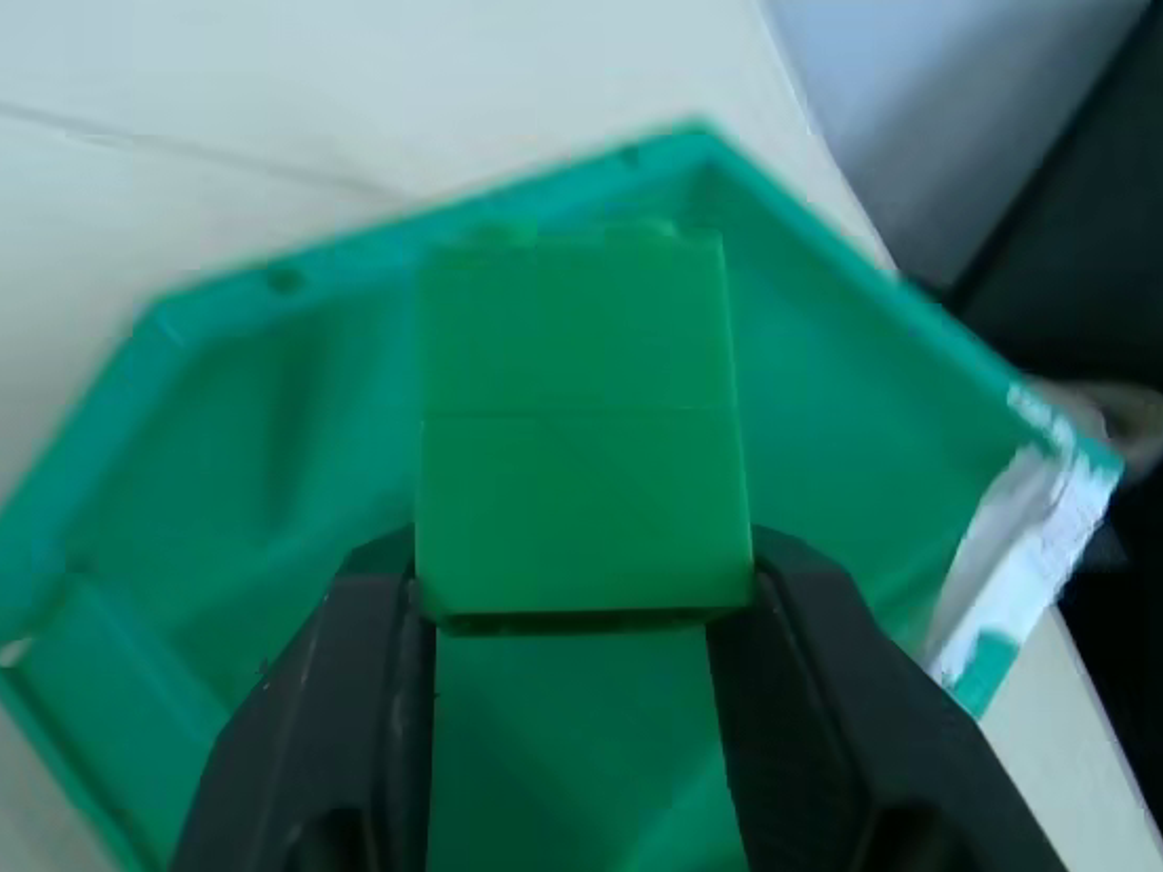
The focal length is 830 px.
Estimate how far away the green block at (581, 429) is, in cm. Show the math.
Real size ≈ 3.1 cm
Edges: (422, 444), (737, 415)
Size in the image = √((737 - 422)² + (444 - 415)²) = 316 px
Distance from the camera = focal length · real size / size in the image = 830 · 3.1 / 316 = 8.1 cm
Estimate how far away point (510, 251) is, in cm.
8.9
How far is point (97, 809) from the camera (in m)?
0.114
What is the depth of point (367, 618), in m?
0.073
